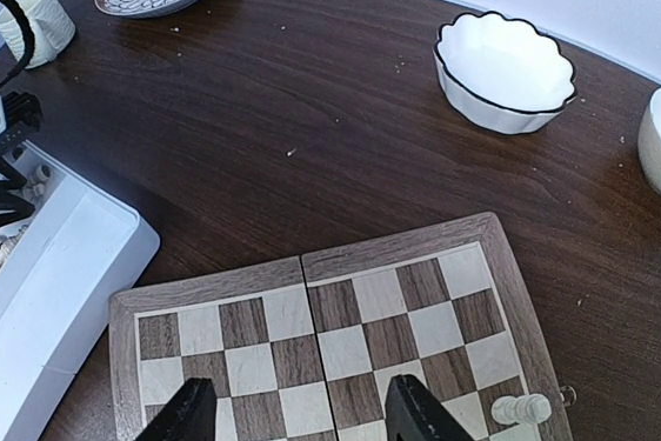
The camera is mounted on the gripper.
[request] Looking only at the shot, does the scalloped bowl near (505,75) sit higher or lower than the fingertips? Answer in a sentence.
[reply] The scalloped bowl near (505,75) is higher in the shot.
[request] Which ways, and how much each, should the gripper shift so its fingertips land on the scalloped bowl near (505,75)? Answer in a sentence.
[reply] The move that takes the tool tip to the scalloped bowl near (505,75), in its own frame, is 20.6 cm to the right, 4.7 cm up and 30.2 cm forward.
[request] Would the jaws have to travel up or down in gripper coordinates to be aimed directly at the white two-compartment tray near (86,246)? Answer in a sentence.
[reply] To aim directly at the white two-compartment tray near (86,246), the end effector must shift, in its own frame, down.
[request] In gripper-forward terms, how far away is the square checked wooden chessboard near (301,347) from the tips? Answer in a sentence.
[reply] The approach-axis offset between the TCP and the square checked wooden chessboard near (301,347) is 10.8 cm.
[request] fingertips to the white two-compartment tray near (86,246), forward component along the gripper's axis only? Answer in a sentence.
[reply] In the gripper's forward direction, the gap from the tips to the white two-compartment tray measures 19.8 cm.
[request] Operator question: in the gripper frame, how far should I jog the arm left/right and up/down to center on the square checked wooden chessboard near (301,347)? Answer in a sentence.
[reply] In the gripper's own frame, pointing the fingers straight at the square checked wooden chessboard near (301,347) calls for a shift of 0.2 cm to the right and 9.6 cm down.
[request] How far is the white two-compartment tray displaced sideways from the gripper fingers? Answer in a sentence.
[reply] Measured left/right from the fingertips, the white two-compartment tray sits 18.2 cm to the left.
